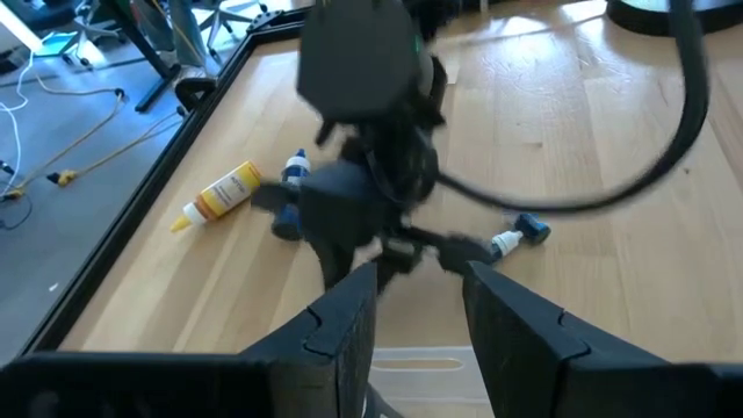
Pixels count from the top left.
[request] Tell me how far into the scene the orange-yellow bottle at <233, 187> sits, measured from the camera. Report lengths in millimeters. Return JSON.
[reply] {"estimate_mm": 433}
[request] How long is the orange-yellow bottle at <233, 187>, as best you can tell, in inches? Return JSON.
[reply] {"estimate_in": 4.8}
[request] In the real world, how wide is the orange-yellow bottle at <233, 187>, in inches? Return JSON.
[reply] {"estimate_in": 1.3}
